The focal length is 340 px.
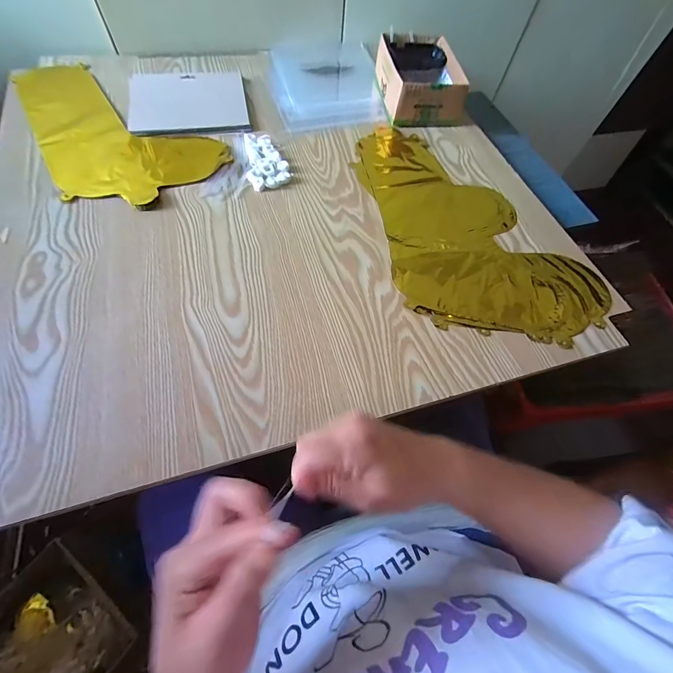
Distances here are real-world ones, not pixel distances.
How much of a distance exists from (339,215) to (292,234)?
81mm

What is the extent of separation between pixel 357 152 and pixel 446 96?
0.19m

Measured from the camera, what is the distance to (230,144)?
55.4 cm

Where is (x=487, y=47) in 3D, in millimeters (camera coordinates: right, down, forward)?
(412, -787, 904)

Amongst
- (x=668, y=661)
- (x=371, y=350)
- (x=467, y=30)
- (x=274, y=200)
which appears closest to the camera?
(x=668, y=661)

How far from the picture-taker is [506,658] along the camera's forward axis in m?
0.20

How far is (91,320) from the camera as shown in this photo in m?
0.39

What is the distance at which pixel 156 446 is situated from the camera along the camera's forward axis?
32.7 cm

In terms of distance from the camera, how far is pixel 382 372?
1.257 feet

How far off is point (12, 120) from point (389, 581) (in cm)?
85.1

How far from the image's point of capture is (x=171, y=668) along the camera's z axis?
18.2 centimetres

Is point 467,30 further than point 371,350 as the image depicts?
Yes

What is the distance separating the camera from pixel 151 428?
335 millimetres

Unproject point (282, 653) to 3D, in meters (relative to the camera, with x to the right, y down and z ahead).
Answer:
(-0.045, 0.266, 0.288)

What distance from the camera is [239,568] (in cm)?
18.2

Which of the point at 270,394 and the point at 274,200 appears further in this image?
the point at 274,200

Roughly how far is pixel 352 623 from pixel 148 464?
0.22 metres

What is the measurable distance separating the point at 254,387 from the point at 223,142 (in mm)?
439

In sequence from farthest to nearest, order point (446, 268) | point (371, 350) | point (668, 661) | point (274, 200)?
point (274, 200)
point (446, 268)
point (371, 350)
point (668, 661)

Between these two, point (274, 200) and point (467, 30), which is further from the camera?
point (467, 30)

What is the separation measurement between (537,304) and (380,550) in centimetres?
35.0

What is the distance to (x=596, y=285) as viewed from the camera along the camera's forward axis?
46.4cm

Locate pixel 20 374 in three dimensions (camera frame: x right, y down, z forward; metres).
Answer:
(-0.333, 0.039, 0.353)
